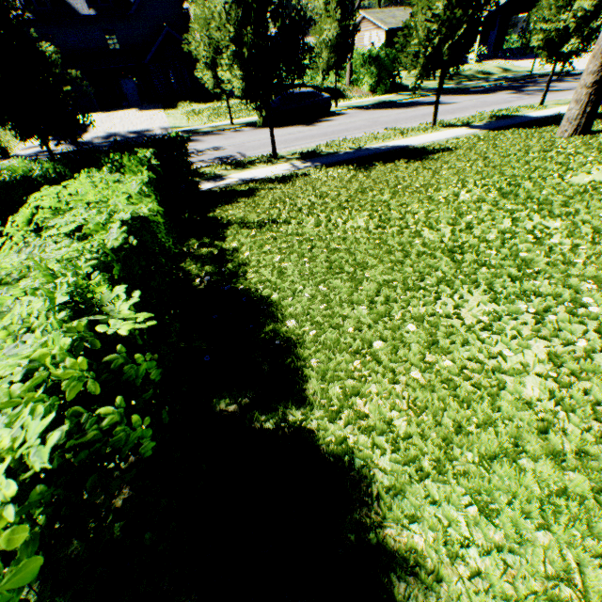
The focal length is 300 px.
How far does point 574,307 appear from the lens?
288 centimetres

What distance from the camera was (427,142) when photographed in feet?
40.4

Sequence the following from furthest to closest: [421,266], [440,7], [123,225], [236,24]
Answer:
[440,7] → [236,24] → [421,266] → [123,225]

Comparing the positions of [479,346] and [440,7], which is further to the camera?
[440,7]

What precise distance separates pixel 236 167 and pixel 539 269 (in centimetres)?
1117

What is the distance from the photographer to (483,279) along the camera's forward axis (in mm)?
3504

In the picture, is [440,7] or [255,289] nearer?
[255,289]

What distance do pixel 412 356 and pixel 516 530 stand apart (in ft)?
4.21

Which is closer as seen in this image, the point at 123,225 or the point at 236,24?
the point at 123,225

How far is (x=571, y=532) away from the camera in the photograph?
154 cm

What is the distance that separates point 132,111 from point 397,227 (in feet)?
106

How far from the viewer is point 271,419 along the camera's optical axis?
2367 mm

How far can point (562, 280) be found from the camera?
3152mm

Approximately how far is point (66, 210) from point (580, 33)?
21.1 meters

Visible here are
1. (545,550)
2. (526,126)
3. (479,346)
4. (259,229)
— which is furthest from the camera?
(526,126)

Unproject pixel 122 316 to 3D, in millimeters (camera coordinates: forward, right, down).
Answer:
(1478, -875, 76)

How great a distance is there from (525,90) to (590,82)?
1677cm

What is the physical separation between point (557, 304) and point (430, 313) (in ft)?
3.85

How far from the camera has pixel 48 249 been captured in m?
2.37

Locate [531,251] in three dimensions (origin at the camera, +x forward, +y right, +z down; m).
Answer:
(3.79, 2.91, -0.62)

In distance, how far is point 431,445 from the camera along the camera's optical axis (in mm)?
2035

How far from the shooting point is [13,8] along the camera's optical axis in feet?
24.3

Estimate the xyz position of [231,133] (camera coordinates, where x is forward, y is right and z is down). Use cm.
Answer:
(1898, -436, -1059)
